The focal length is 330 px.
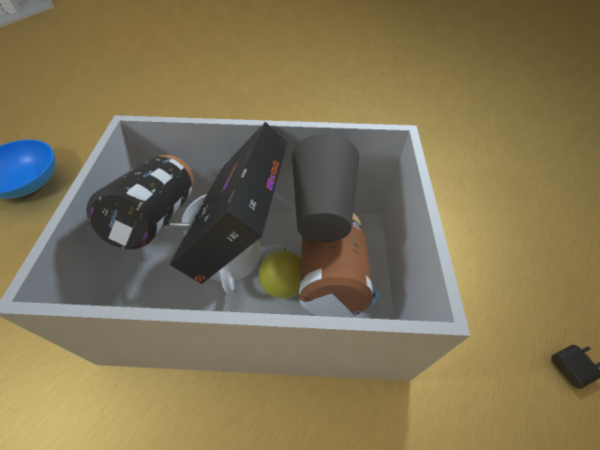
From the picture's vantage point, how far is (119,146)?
1.360 ft

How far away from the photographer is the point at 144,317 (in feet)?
0.865

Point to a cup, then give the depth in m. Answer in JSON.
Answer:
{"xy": [324, 186], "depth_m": 0.344}

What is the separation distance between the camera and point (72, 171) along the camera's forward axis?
598mm

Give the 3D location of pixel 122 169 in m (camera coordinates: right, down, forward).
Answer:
(-0.228, -0.071, 0.423)

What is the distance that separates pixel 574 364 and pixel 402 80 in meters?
0.647

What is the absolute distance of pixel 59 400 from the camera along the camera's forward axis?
0.379m

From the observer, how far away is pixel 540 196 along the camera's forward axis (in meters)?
0.568

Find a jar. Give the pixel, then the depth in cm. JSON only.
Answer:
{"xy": [140, 202], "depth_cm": 30.6}

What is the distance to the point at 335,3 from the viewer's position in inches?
41.03

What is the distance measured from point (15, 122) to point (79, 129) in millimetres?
142

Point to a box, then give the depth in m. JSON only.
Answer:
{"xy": [232, 207], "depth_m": 0.269}

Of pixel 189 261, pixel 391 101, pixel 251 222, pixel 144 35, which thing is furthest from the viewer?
pixel 144 35

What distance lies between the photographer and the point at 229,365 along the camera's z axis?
37.1cm

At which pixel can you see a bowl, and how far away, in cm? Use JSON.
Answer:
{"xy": [24, 167], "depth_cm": 59.6}

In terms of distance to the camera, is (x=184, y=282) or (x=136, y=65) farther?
(x=136, y=65)

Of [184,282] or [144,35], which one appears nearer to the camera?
[184,282]

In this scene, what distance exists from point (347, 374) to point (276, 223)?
0.807 ft

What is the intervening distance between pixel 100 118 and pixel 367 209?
583 mm

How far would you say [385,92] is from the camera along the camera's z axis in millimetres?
752

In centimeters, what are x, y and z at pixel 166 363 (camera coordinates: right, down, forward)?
(-15.3, 15.8, 37.8)
